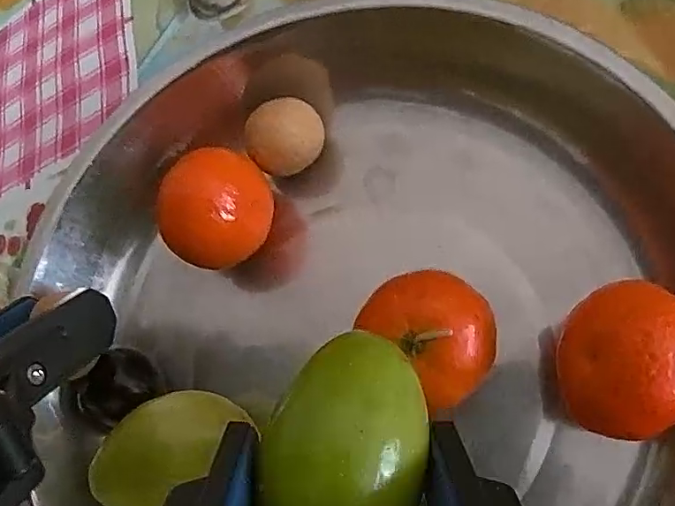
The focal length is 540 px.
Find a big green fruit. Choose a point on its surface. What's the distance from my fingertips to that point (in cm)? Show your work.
Where the fingertips would meet: at (339, 447), depth ≈ 12.9 cm
Big green fruit: at (343, 456), depth ≈ 10.2 cm
Forward = object depth - fingertip depth = 10.2 - 12.9 = -2.7 cm
Right of the fingertips ≈ 0.1 cm
Down from the fingertips ≈ -0.6 cm
Total distance = sqrt(forward^2 + right^2 + down^2) = sqrt((-2.7)^2 + 0.1^2 + (-0.6)^2) = 2.8 cm
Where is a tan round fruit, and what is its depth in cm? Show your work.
Location: (285, 136)
Opposite edges: (257, 108), (312, 163)
Size in pixels = sqrt((312 - 257)^2 + (163 - 108)^2) = 78 px
Physical size ≈ 2.5 cm
Depth = focal length * physical size / size in pixels = 540 * 2.5 / 78 = 17.3 cm
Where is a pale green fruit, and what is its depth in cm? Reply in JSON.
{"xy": [162, 456], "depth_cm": 13.7}
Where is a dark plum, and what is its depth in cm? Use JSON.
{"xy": [113, 386], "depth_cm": 16.0}
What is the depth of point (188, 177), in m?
0.15
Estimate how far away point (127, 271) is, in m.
0.18
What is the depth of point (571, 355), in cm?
12.3
